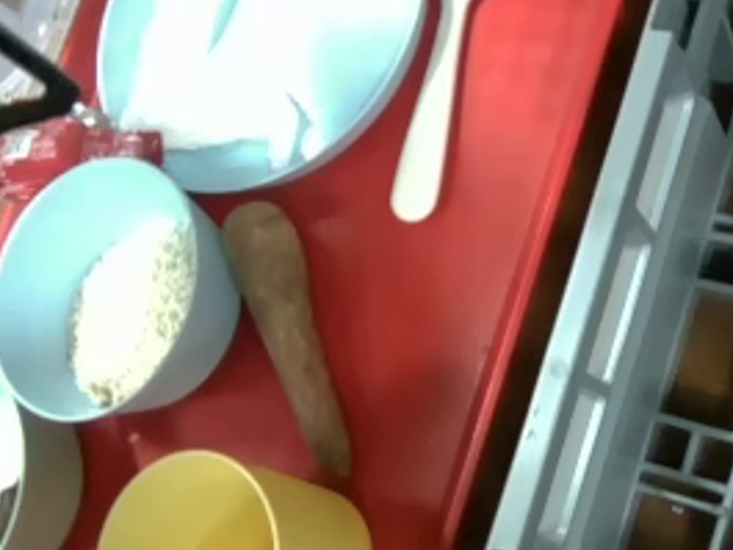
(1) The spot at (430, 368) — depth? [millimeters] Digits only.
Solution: 377
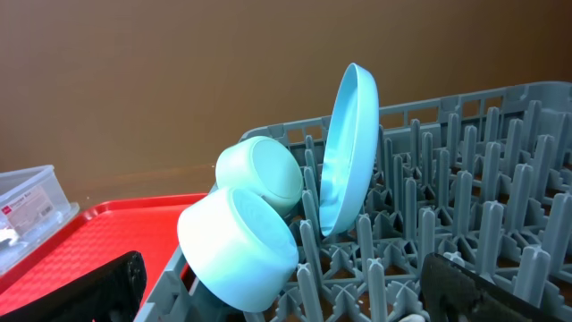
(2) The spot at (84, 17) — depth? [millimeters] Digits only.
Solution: 568
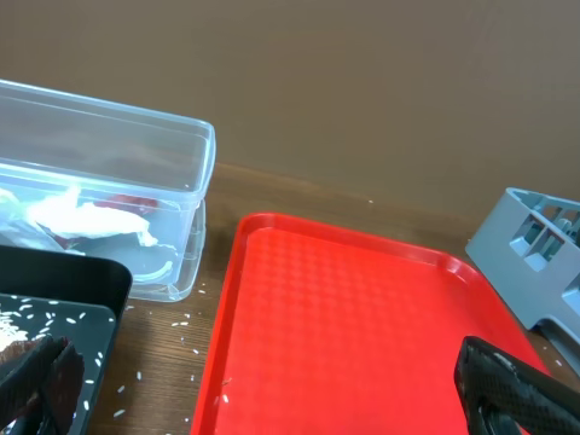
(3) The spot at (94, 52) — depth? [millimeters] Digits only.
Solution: 514
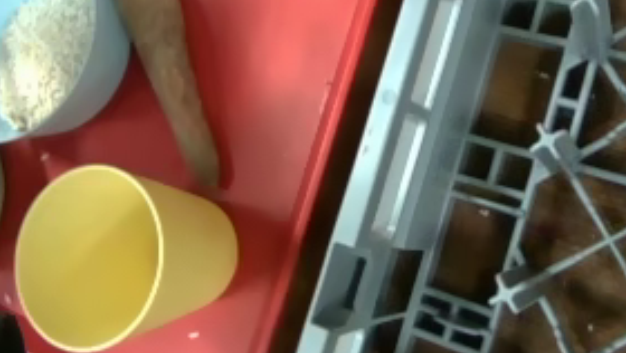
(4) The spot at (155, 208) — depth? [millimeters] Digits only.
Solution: 307
